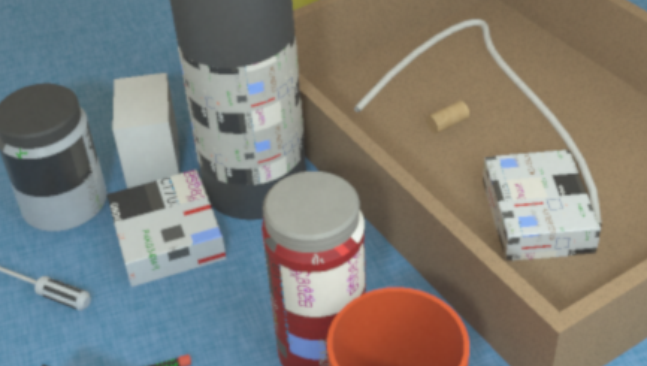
<question>What's the depth of the bottle located at (233, 27) in this frame? Give it in millimetres.</question>
<answer>658 mm</answer>
<question>What's the depth of the block located at (145, 129) in this frame? Give it in millimetres.</question>
<answer>780 mm</answer>
<question>What's the depth of the mug located at (407, 365) in this frame? Give it in millimetres.</question>
<answer>660 mm</answer>
<question>What's the depth of the spot at pixel (57, 209) in this frame? Give it in millimetres.</question>
<answer>767 mm</answer>
<question>What's the depth of the spot at pixel (577, 147) in this frame? Give it in millimetres.</question>
<answer>829 mm</answer>
